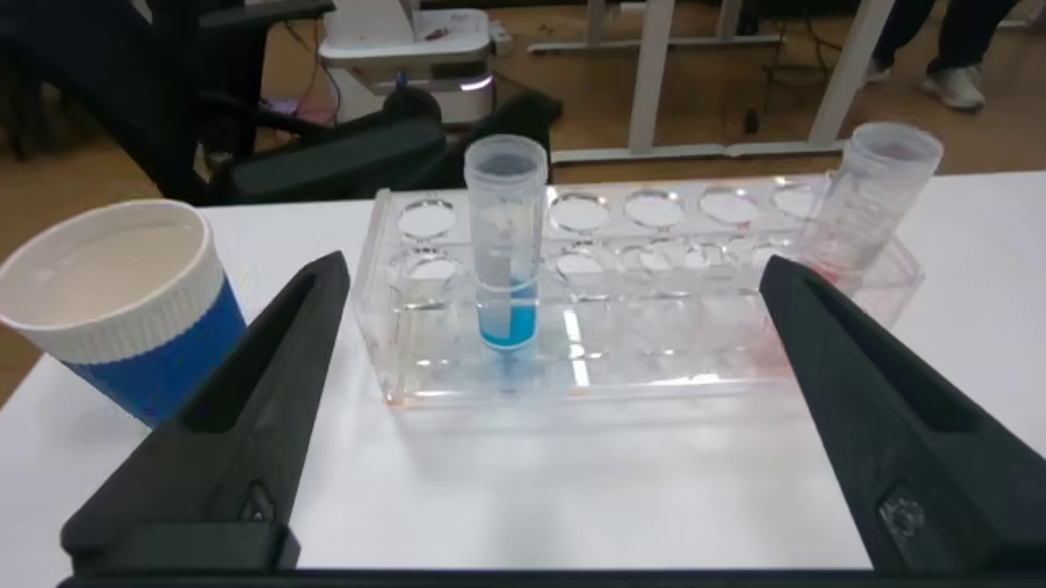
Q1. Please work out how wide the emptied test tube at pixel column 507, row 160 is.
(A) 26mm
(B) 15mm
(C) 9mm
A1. A

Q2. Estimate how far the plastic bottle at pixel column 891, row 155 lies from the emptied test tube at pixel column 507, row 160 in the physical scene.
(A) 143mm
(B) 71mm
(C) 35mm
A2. A

